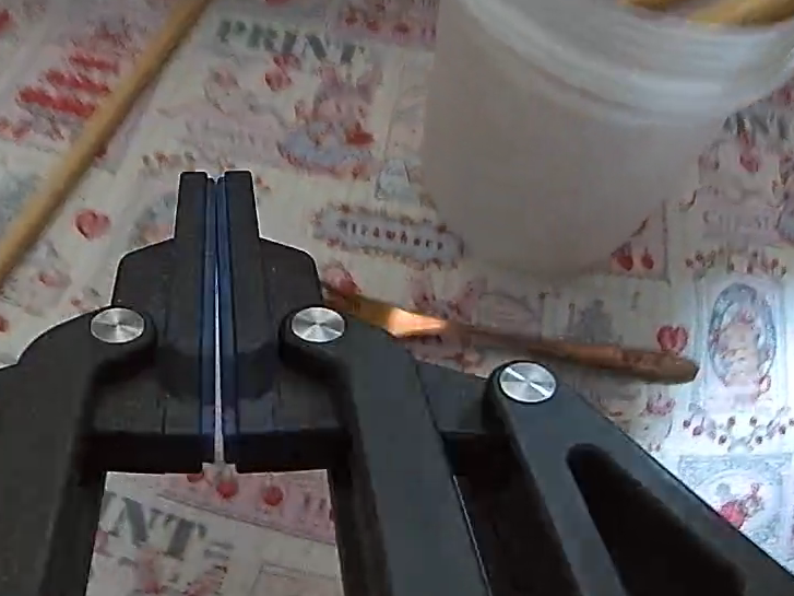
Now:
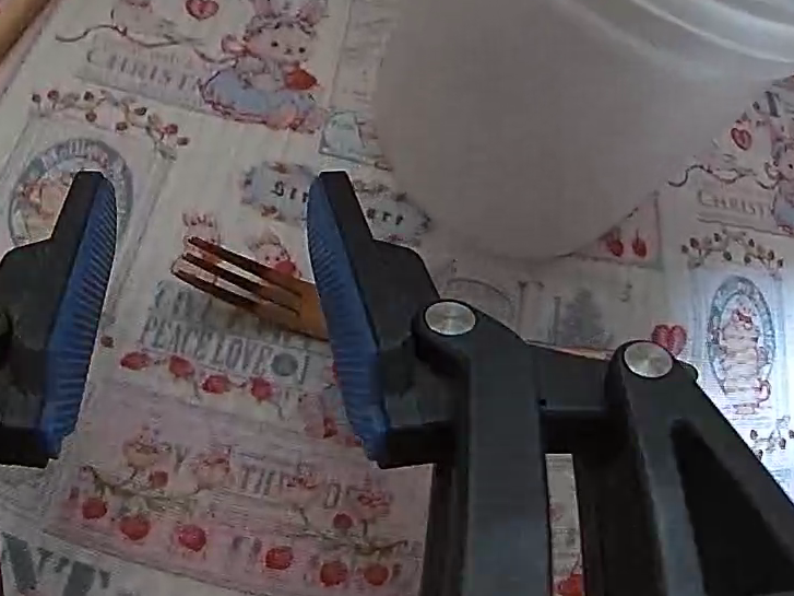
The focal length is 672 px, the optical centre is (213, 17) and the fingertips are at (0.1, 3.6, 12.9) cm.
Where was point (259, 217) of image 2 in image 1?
[327, 248]
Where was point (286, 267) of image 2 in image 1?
[349, 285]
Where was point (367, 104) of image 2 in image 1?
[415, 154]
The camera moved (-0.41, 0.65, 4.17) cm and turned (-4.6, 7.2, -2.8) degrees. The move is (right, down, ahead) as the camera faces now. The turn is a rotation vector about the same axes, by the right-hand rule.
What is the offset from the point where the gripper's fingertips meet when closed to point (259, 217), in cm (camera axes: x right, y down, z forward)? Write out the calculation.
In image 1: (327, 248)
Lens distortion: too large to triangulate
Estimated depth ≈ 14.7 cm
Right of the camera ≈ 1.1 cm
Down from the camera ≈ 4.5 cm
From the fingertips = (right, down, depth) - fingertips = (1.1, 4.5, 14.7) - (0.1, 3.6, 12.9) = (1.0, 0.9, 1.8) cm
Would the fingertips close on that exact spot? maybe
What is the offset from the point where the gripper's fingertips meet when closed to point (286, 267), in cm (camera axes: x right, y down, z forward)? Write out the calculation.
In image 1: (349, 285)
Lens distortion: too large to triangulate
Estimated depth ≈ 13.9 cm
Right of the camera ≈ 1.6 cm
Down from the camera ≈ 5.5 cm
From the fingertips = (right, down, depth) - fingertips = (1.6, 5.5, 13.9) - (0.1, 3.6, 12.9) = (1.5, 1.9, 1.0) cm
Would the fingertips close on that exact spot? no
